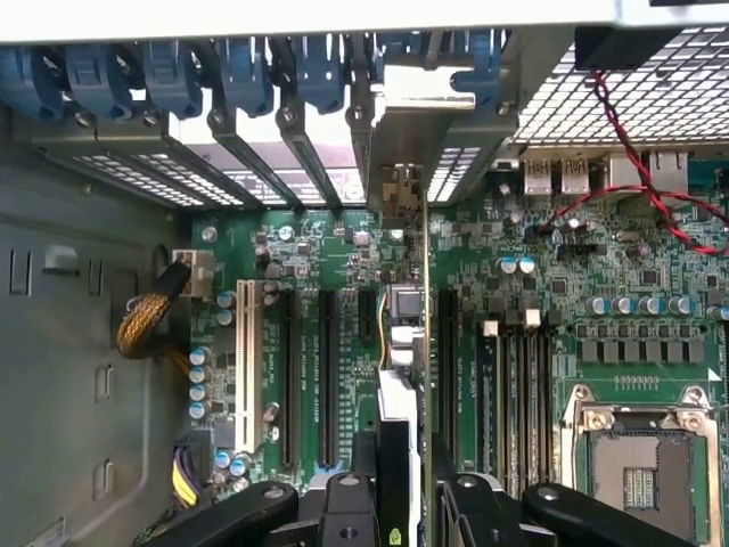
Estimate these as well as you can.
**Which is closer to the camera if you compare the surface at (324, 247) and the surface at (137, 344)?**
the surface at (137, 344)

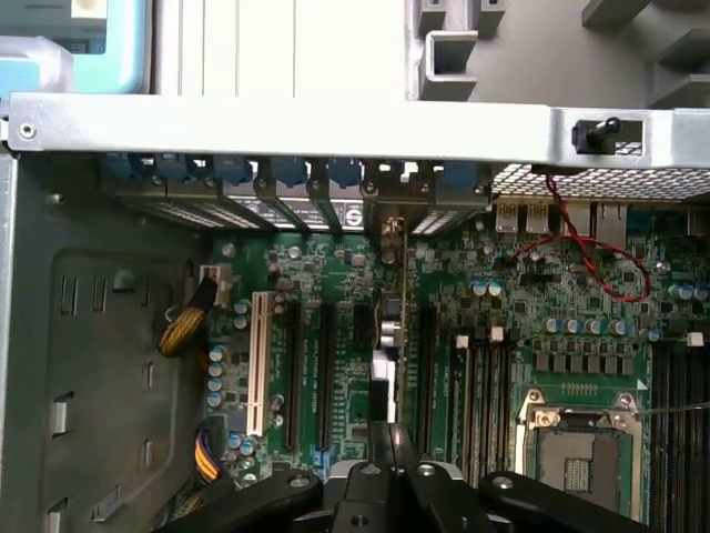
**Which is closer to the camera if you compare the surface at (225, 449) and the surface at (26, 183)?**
the surface at (26, 183)

